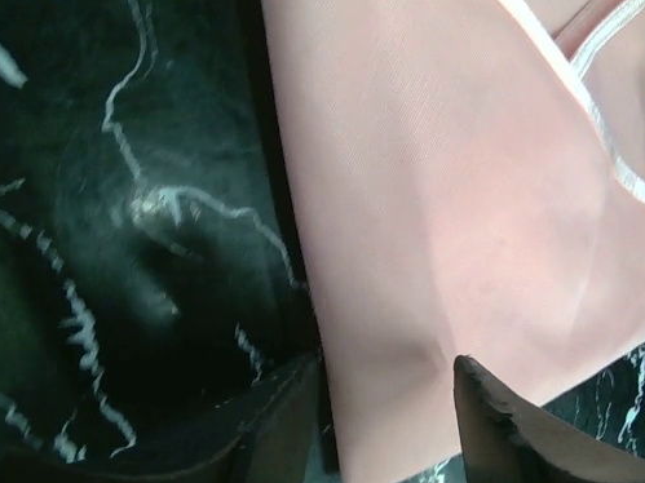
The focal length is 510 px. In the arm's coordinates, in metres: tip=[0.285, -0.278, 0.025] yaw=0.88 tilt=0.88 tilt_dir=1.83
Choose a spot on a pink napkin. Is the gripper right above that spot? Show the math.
Pink napkin: pixel (504, 153)
Where the gripper would land: (378, 366)
Error right in the picture ≈ 0.042 m
Error up in the picture ≈ 0.065 m
Picture right, in the arm's axes = (cos(yaw), sin(yaw)) = (cos(0.88), sin(0.88)) = (0.637, 0.771)
Picture up, in the arm's axes = (-sin(yaw), cos(yaw)) = (-0.771, 0.637)
Move = error right * picture right + error up * picture up = 0.042 * (0.637, 0.771) + 0.065 * (-0.771, 0.637) = (-0.023, 0.074) m
Target = tip + move = (0.285, -0.278) + (-0.023, 0.074) = (0.262, -0.204) m
Distance to move = sqrt((-0.023)^2 + 0.074^2) = 0.077 m
Lined up (within 0.02 m)? 0.077 >= 0.02, so no
